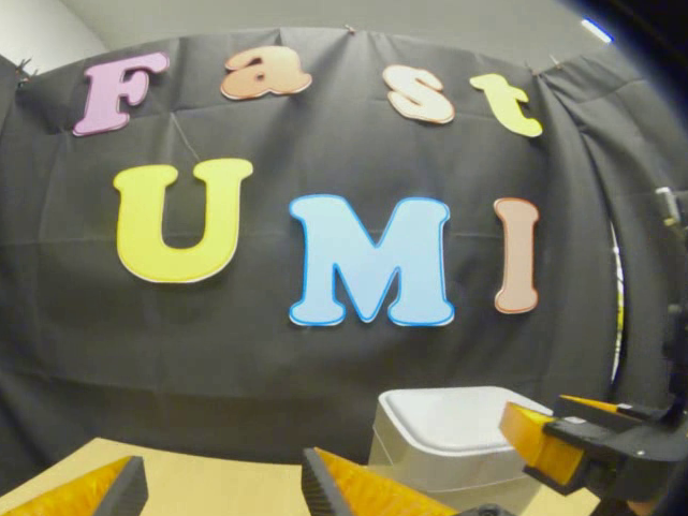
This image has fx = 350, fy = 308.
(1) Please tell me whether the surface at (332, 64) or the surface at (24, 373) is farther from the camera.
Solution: surface at (332, 64)
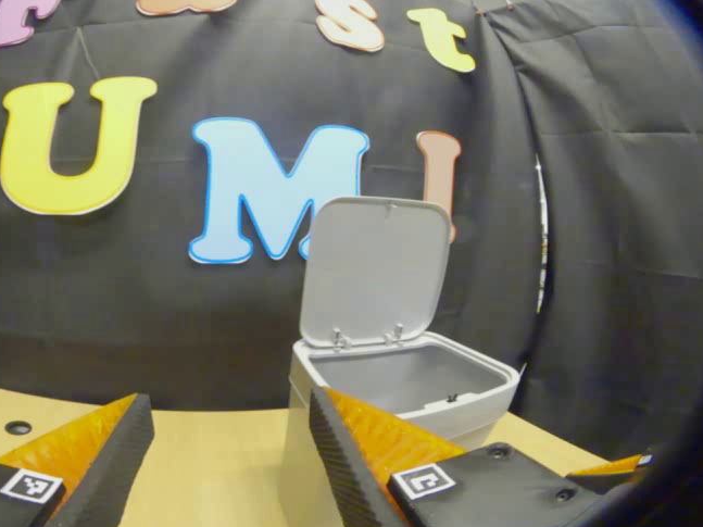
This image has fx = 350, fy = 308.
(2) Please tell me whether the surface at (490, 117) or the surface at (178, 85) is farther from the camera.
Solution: surface at (490, 117)
